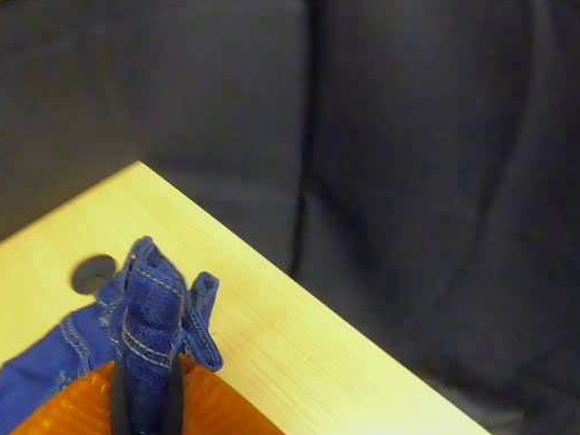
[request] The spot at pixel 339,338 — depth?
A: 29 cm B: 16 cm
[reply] A: 29 cm
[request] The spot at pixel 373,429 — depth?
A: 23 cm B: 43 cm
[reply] A: 23 cm
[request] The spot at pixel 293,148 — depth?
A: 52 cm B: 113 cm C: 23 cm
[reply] A: 52 cm
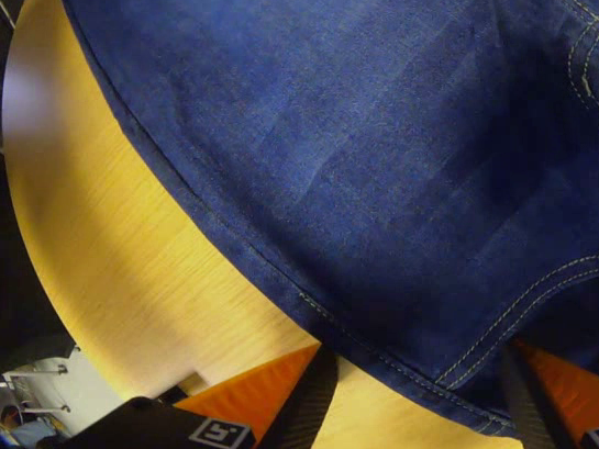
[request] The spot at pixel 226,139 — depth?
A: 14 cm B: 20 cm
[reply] A: 14 cm
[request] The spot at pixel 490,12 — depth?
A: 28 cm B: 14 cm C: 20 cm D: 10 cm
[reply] D: 10 cm
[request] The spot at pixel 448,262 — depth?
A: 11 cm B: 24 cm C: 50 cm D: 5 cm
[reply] A: 11 cm
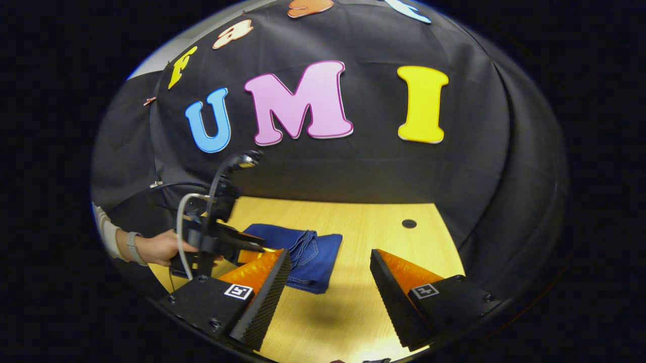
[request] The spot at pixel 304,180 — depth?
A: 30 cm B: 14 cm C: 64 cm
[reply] C: 64 cm
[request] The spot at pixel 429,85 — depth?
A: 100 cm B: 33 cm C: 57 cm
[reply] B: 33 cm
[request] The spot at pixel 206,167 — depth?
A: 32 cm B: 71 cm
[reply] B: 71 cm
